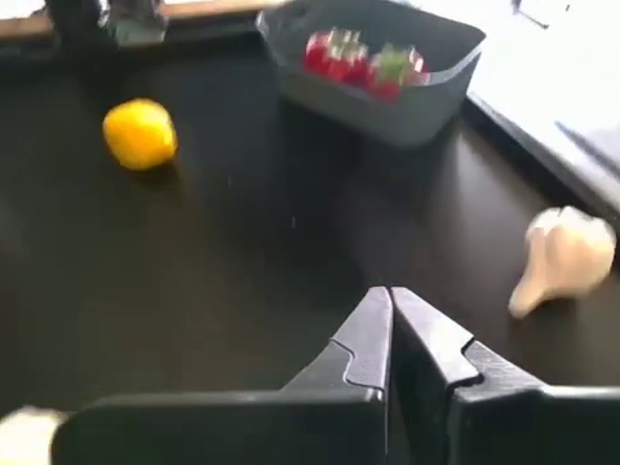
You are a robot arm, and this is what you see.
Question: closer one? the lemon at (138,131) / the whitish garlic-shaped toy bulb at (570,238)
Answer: whitish garlic-shaped toy bulb

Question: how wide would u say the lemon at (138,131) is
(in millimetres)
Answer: 56

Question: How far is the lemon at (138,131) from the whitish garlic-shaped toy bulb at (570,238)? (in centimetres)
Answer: 33.5

